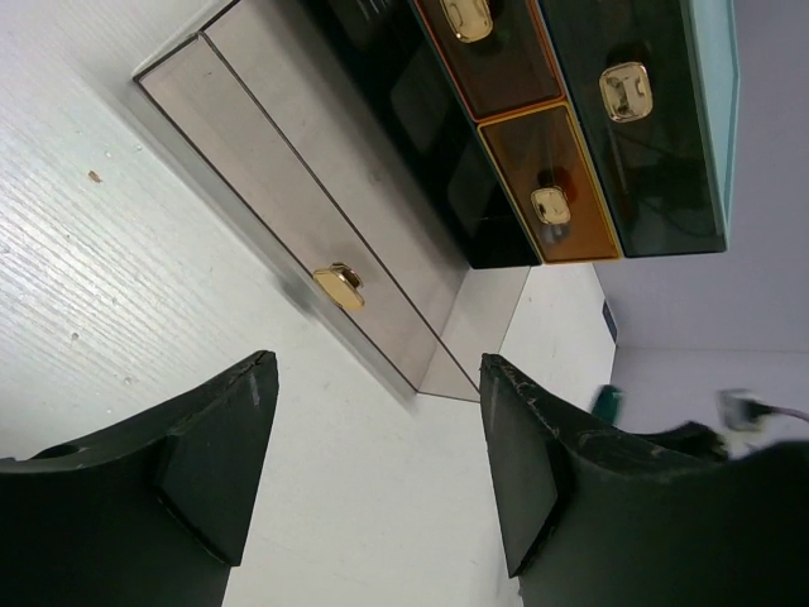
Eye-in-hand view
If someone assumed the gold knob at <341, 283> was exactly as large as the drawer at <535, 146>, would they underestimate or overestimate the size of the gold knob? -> Overestimate.
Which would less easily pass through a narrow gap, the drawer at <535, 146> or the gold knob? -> The drawer.
